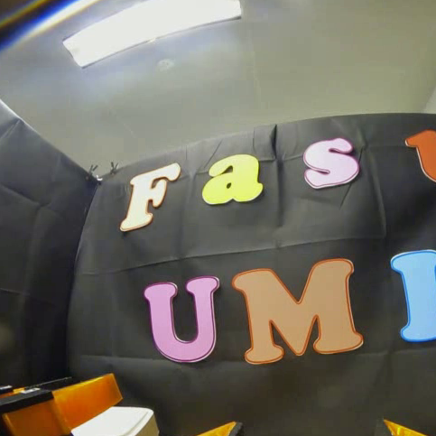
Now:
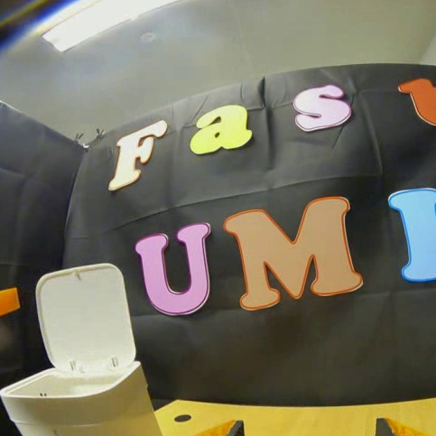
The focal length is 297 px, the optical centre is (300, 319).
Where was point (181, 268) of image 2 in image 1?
[189, 318]
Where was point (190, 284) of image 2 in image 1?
[197, 334]
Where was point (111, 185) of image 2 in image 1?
[123, 226]
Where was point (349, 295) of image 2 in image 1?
[350, 354]
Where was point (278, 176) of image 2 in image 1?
[286, 234]
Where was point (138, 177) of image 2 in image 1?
[150, 221]
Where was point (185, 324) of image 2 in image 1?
[190, 372]
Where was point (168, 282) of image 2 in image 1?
[175, 331]
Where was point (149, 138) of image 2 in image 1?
[162, 181]
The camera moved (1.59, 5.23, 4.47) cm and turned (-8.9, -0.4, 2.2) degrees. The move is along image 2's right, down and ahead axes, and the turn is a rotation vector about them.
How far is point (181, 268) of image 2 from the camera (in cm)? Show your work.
Same point in image 1: (189, 318)
Lens distortion: too large to triangulate
Depth by eye: about 92.5 cm
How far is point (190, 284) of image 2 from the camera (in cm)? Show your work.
Same point in image 1: (197, 334)
Lens distortion: too large to triangulate
Depth by eye: about 92.5 cm
